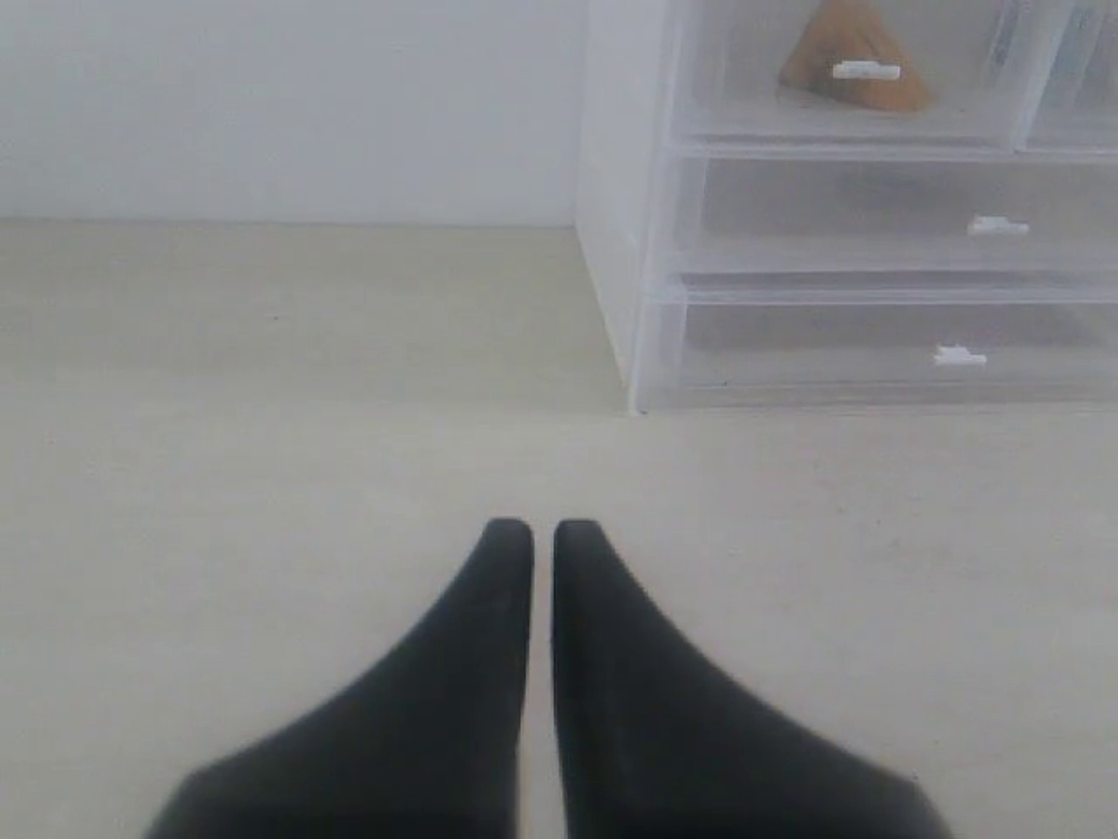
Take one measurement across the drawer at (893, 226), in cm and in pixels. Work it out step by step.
Physical size ≈ 5.5 cm
Endpoints: (893, 164), (893, 267)
Apparent size = 267 - 164 = 103 px
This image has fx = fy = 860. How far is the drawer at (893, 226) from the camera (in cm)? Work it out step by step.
Distance from the camera = focal length * physical size / apparent size = 860 * 5.5 / 103 = 45.9 cm
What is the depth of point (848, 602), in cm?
36.9
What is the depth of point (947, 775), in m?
0.30
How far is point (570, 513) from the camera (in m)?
0.41
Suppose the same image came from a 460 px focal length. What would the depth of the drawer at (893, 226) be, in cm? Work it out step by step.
Distance from the camera = focal length * physical size / apparent size = 460 * 5.5 / 103 = 24.6 cm
